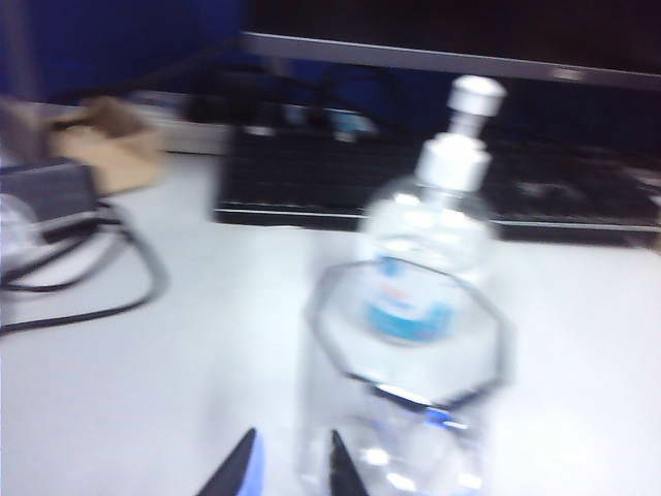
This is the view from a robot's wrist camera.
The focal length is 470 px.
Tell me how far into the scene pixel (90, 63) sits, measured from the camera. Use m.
Seen from the camera, pixel (90, 63) lies at a depth of 0.537m.
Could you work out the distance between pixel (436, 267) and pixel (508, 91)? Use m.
The straight-line distance between pixel (436, 267) and pixel (508, 91) is 0.382m.
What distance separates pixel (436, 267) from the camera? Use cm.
The camera sees pixel (436, 267) at a depth of 28.3cm.
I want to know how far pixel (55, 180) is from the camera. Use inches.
Pixel (55, 180) has a depth from the camera of 13.3in.
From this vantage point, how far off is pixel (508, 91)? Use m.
From where the picture was taken, pixel (508, 91) is about 0.572m away.
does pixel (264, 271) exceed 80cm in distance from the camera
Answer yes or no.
no
